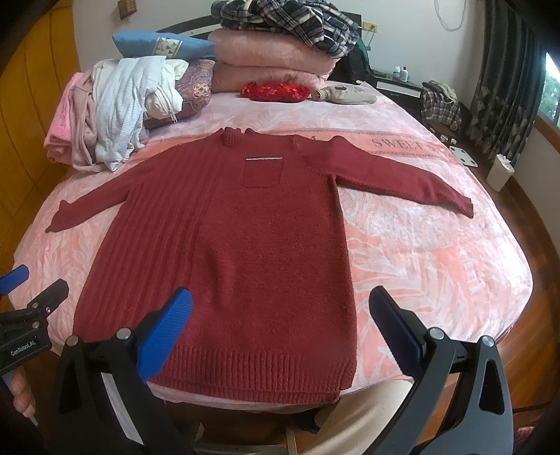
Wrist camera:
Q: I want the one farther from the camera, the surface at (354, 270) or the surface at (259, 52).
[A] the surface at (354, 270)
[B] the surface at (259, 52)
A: [B]
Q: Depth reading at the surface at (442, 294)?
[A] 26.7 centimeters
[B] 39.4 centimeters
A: [A]
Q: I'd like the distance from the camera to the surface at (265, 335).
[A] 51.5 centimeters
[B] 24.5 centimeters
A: [B]
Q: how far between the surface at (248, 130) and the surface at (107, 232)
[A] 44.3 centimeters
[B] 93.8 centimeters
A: [A]
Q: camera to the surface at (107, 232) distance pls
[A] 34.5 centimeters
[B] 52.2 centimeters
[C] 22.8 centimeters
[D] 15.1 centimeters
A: [A]
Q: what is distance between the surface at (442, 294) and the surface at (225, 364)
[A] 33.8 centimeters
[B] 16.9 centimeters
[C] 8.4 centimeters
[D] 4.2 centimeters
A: [A]
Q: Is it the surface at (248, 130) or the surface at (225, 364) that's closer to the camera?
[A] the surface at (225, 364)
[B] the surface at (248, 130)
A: [A]
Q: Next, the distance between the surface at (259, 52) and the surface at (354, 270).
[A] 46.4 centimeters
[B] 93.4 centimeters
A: [B]
